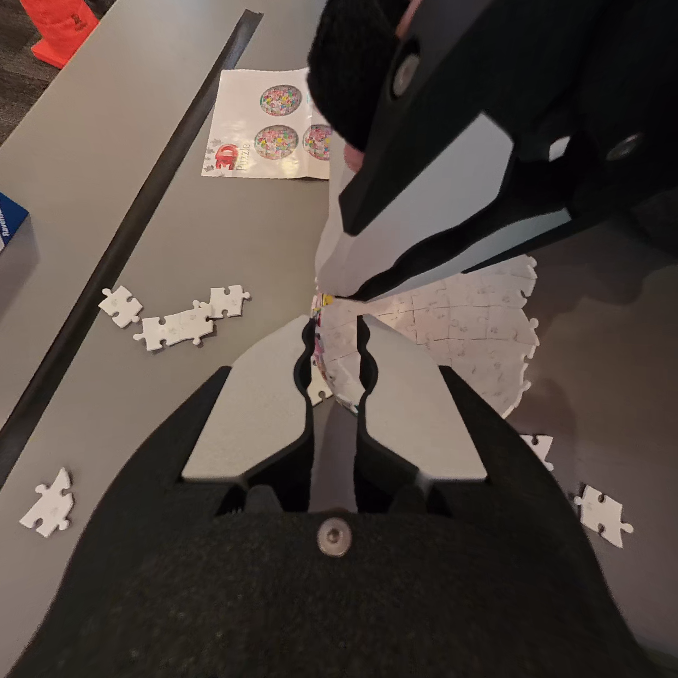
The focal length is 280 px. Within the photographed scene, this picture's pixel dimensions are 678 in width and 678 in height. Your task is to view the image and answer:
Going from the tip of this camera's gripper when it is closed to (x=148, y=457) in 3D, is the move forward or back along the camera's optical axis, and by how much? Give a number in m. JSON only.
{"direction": "back", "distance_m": 0.077}

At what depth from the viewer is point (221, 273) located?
0.252m

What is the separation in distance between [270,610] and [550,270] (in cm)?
31.2

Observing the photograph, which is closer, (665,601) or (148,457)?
(148,457)

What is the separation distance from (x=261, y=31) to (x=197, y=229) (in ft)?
0.909

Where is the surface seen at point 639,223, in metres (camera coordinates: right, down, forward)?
(0.280, -0.108, 0.265)

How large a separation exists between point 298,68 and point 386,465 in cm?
42.7

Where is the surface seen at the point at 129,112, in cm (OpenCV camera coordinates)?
(-22.2, -24.0, 30.1)

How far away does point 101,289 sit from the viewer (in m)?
0.246

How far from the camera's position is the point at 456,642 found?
3.8 centimetres

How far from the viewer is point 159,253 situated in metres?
0.256

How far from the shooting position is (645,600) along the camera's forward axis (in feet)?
0.624

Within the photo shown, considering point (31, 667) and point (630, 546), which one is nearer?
point (31, 667)

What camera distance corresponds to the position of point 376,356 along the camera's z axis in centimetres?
9.8

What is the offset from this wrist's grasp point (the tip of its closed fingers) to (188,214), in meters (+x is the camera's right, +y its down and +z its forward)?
(-0.141, -0.107, 0.125)

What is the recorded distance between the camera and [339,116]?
2.67 inches

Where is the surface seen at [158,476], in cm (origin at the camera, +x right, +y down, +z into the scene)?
(-3.9, 3.0, 6.2)

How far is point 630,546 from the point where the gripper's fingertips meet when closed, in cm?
26.3

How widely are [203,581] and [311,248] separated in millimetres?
247

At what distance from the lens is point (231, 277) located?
0.825 feet

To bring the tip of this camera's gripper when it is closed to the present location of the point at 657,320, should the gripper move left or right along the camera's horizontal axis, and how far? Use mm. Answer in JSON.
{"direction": "right", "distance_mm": 276}

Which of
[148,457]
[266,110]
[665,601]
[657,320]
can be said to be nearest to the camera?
[148,457]

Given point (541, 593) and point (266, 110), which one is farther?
point (266, 110)

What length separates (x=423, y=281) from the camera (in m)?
0.117

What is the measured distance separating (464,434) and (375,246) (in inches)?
2.34

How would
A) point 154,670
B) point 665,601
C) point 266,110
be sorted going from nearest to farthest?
1. point 154,670
2. point 665,601
3. point 266,110

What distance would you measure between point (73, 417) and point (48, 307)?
0.101m
